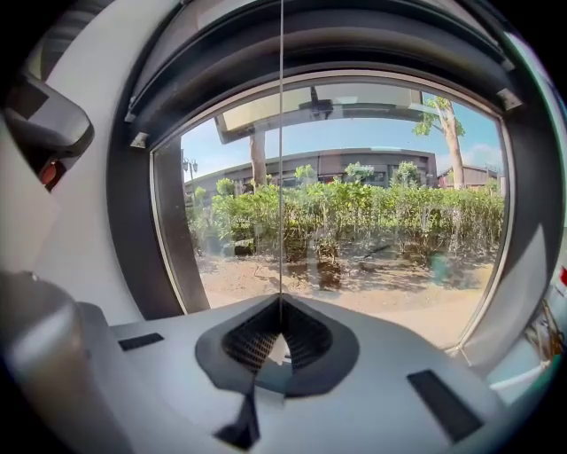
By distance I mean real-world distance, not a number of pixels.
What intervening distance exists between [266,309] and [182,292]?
0.458m

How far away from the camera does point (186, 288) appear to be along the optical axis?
392 mm

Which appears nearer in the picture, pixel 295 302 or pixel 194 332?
pixel 194 332

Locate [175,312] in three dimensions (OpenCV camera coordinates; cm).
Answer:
(-35.8, 28.0, 33.2)

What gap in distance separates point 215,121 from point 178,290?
26.61 inches

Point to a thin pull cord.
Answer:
[280,154]

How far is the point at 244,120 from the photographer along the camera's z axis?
444 mm

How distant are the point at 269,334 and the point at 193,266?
0.524 metres

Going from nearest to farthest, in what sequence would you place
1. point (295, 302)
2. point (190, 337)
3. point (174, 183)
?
point (190, 337) → point (295, 302) → point (174, 183)

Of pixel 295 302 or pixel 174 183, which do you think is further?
pixel 174 183

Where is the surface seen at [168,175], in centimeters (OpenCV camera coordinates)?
(-36.6, -17.3, 33.5)

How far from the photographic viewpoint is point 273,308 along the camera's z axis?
93mm

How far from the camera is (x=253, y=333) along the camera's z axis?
6.9 centimetres

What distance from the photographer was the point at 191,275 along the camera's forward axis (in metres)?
0.446

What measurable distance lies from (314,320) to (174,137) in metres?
0.413

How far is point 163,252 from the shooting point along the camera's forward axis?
31.3 cm

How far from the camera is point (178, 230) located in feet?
1.291

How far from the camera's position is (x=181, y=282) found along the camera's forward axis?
0.369 metres
